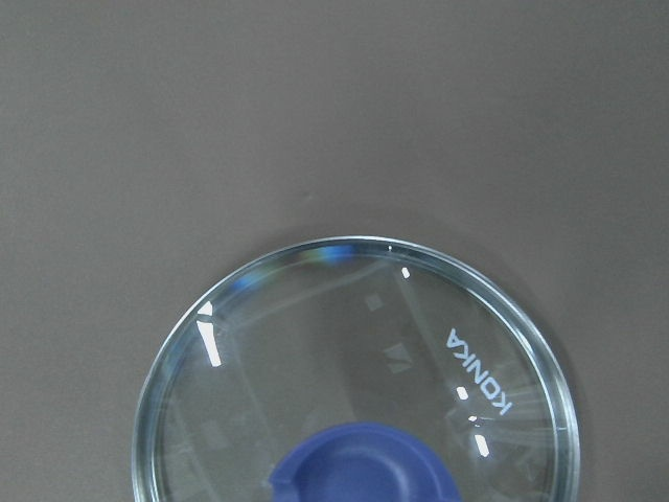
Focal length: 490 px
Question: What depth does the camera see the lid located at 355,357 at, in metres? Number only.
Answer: 0.202

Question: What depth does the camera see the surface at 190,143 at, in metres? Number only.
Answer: 0.200

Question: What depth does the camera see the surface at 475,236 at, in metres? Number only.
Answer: 0.202

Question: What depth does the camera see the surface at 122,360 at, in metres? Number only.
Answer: 0.203

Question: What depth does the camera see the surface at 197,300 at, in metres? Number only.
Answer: 0.201

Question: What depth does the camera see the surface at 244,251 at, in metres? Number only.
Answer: 0.202

